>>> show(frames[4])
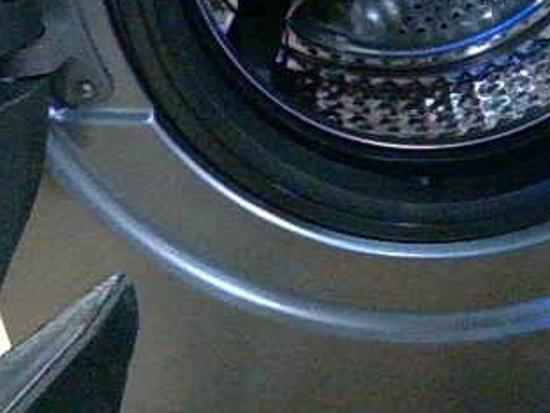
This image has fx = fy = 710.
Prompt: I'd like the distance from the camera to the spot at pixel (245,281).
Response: About 50.8 centimeters

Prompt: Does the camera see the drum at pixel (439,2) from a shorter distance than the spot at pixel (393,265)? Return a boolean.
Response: False

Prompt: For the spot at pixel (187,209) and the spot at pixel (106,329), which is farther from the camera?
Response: The spot at pixel (187,209)

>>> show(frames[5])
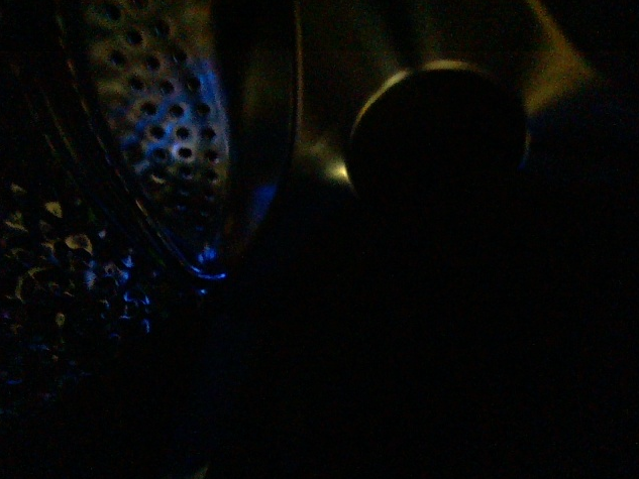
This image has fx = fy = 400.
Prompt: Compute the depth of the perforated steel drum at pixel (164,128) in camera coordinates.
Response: About 28.0 centimeters

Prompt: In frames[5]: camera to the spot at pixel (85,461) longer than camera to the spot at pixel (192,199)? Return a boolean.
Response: False

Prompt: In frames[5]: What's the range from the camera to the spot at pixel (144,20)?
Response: About 24.2 centimeters

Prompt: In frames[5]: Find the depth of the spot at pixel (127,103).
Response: About 26.5 centimeters

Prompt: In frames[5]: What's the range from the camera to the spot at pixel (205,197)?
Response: About 30.5 centimeters

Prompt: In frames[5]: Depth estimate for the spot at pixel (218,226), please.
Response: About 31.2 centimeters

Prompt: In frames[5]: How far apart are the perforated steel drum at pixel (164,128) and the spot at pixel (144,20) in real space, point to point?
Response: About 6.6 centimeters

